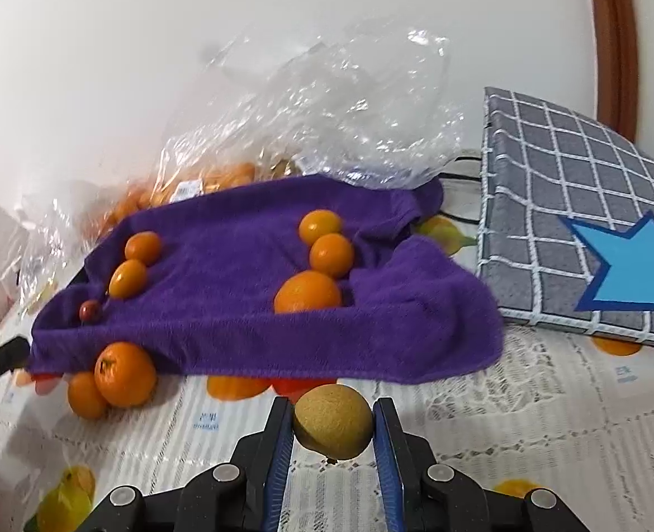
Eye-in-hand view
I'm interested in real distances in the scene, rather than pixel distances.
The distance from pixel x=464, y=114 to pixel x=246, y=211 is 14 inches.
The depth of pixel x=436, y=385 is 7 inches.
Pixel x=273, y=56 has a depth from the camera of 17 inches.
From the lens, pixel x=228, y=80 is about 16 inches away.
